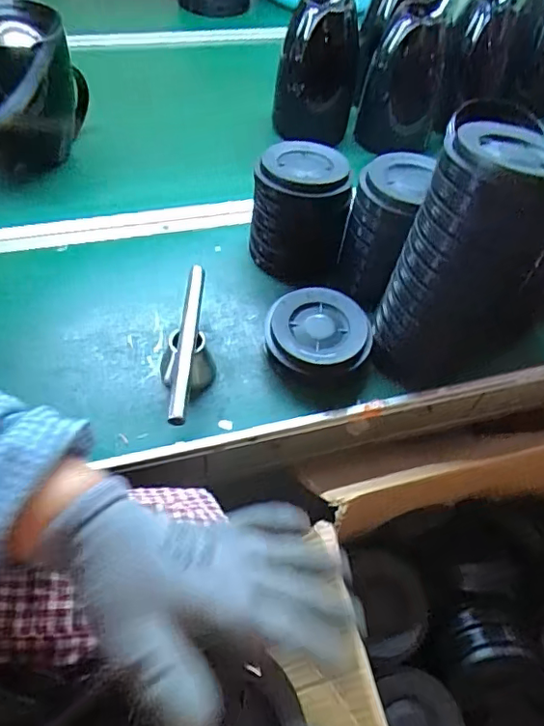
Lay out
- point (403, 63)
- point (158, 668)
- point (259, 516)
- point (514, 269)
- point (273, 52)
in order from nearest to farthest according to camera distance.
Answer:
point (158, 668) < point (259, 516) < point (514, 269) < point (403, 63) < point (273, 52)

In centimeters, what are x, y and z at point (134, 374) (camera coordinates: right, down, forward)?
(-15.5, 1.2, 60.6)

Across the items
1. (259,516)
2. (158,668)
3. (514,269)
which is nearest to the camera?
(158,668)

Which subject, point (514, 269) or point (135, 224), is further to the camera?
point (135, 224)

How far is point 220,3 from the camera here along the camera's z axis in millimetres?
1187

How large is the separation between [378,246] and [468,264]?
6.25 inches

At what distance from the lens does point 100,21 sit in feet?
3.33

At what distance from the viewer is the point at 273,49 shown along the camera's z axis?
1.13 m

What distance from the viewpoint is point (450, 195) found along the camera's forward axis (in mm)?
518

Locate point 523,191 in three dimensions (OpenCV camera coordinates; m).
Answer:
(0.219, -0.149, 0.469)

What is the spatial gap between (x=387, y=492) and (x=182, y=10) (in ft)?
3.59

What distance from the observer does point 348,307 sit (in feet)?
2.08

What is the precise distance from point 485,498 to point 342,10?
757mm

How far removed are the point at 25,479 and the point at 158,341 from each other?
1.204 feet

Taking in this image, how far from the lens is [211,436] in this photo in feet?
1.85

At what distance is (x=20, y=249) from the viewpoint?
2.301 feet

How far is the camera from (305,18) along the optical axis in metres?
0.78

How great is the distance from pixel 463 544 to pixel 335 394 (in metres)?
0.25

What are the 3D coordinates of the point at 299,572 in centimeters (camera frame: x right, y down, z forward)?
(1.6, 12.4, 32.0)

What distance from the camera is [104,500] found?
0.949 feet

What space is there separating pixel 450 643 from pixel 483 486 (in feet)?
0.63

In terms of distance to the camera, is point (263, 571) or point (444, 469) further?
point (444, 469)

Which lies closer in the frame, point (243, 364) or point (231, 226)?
point (243, 364)
